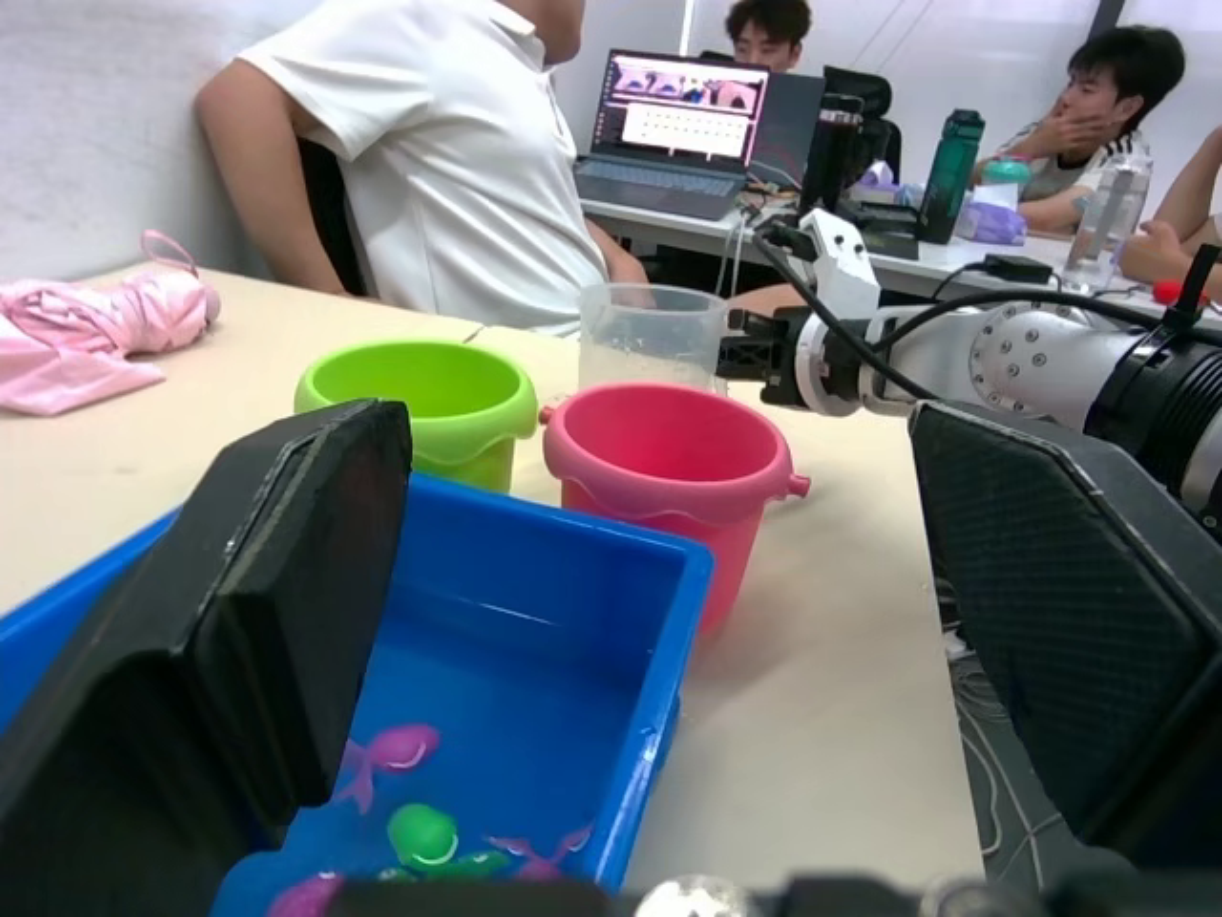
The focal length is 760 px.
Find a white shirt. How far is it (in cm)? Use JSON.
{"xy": [430, 100], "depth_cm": 91.0}
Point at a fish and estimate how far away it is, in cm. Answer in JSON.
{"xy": [396, 749], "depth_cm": 27.0}
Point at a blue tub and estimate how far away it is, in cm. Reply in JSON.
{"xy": [537, 635], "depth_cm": 31.8}
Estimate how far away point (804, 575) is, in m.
0.413
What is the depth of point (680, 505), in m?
0.312
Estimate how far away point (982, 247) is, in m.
1.299
